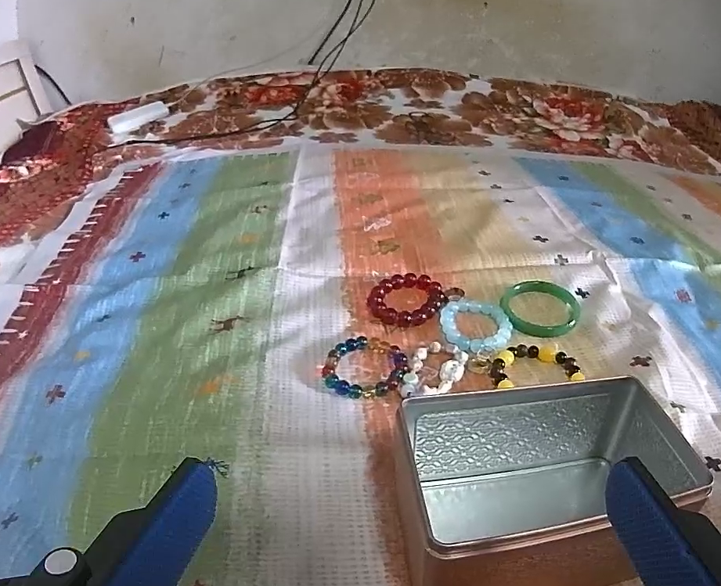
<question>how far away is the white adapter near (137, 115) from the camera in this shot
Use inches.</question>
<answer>38.1in</answer>
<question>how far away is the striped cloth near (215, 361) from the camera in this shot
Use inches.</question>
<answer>13.9in</answer>
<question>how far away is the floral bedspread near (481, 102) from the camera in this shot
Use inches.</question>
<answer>40.1in</answer>
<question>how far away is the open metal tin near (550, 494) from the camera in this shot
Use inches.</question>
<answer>9.8in</answer>
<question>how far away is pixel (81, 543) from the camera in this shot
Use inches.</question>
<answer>8.3in</answer>
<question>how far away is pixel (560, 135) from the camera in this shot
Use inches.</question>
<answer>37.5in</answer>
